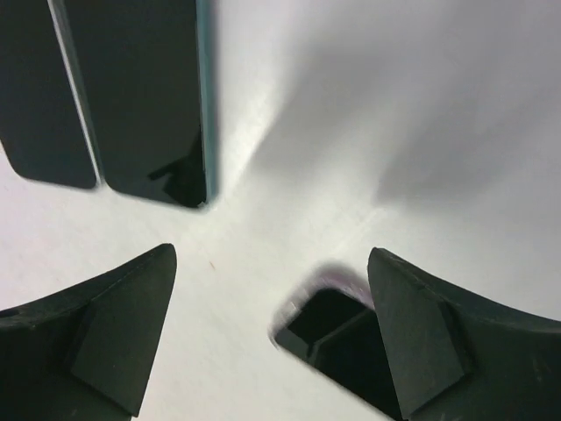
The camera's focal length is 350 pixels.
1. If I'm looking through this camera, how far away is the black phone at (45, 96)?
About 17.9 cm.
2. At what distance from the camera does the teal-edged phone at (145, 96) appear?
About 16.5 cm.
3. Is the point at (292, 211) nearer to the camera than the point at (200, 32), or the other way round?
The point at (200, 32).
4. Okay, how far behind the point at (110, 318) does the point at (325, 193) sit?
About 8.2 cm.
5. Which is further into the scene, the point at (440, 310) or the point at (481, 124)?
The point at (481, 124).
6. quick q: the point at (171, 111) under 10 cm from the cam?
Nope.
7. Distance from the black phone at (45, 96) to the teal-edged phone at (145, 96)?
About 6.0 cm.
